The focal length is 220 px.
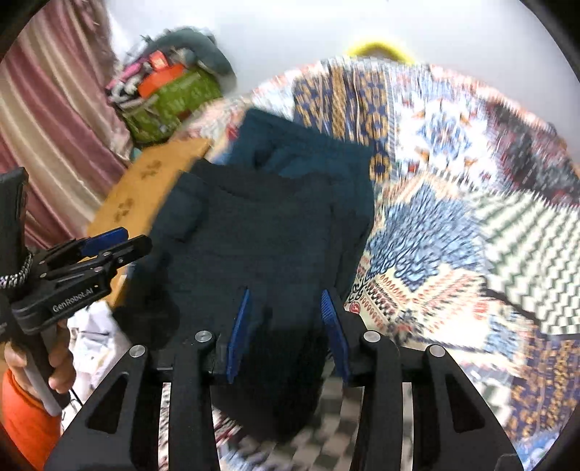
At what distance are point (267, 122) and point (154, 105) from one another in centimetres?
116.6

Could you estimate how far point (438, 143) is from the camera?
263mm

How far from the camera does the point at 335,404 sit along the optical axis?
0.112 metres

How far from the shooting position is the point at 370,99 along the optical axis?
31.1cm

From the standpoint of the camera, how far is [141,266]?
229 millimetres

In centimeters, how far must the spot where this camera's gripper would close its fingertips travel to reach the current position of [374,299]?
7.3

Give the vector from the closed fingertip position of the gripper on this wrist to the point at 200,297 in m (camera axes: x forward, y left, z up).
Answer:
(0.071, 0.081, -0.019)

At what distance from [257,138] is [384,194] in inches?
6.74

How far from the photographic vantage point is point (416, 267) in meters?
0.145

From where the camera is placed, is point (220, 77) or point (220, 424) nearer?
point (220, 424)

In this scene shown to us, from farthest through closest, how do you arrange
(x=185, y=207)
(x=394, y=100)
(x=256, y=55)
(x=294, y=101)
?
1. (x=256, y=55)
2. (x=294, y=101)
3. (x=394, y=100)
4. (x=185, y=207)

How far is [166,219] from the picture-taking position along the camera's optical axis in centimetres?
22.1

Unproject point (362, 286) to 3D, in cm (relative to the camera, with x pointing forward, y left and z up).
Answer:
(17.9, -6.7, -3.9)

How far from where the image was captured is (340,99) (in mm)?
330

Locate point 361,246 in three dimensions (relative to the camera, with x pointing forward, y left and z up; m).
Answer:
(0.211, -0.077, -0.006)

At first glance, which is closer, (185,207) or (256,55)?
(185,207)

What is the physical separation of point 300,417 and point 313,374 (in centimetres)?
3.3

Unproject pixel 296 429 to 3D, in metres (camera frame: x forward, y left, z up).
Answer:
(0.107, -0.009, -0.124)

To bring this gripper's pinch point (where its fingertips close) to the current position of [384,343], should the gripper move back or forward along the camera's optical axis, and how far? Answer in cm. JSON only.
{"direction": "back", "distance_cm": 6.0}

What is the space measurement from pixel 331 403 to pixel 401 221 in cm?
16.9

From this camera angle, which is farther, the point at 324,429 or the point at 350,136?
the point at 350,136

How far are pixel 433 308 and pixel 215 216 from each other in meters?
0.214

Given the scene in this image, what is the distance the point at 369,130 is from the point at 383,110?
0.053 meters

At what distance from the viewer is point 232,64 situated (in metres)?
1.059

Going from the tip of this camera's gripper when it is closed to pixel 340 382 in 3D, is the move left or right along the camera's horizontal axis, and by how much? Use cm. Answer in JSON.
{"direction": "right", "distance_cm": 3.5}

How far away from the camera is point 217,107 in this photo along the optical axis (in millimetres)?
692

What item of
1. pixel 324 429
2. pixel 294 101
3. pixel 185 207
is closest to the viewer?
pixel 324 429
